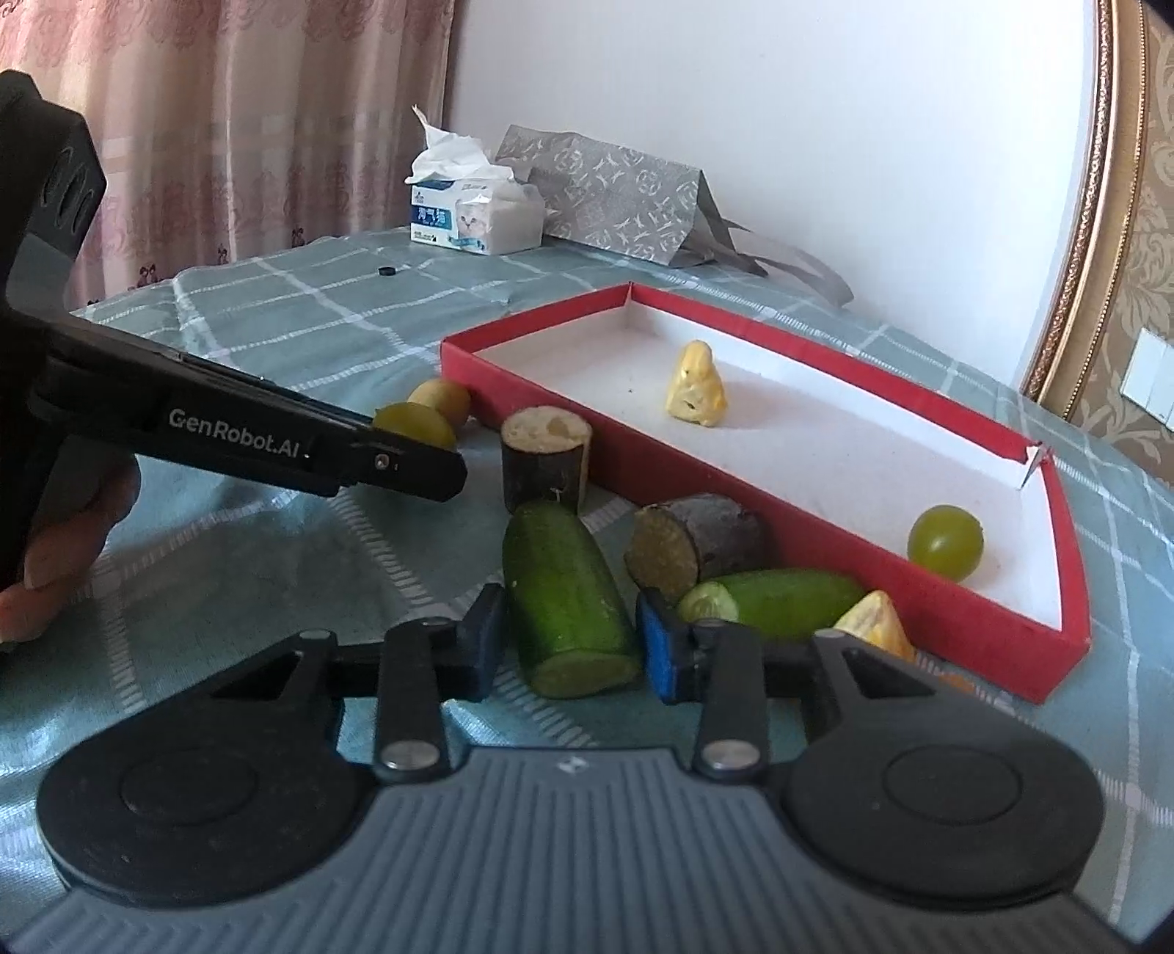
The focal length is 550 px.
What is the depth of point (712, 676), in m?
0.076
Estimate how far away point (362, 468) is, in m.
0.139
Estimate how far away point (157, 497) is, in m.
0.191
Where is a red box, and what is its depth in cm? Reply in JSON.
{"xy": [1021, 634], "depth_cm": 13.6}
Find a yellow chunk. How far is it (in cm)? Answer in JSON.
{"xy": [695, 392], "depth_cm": 27.1}
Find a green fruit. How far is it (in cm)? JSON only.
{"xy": [947, 534], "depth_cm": 18.4}
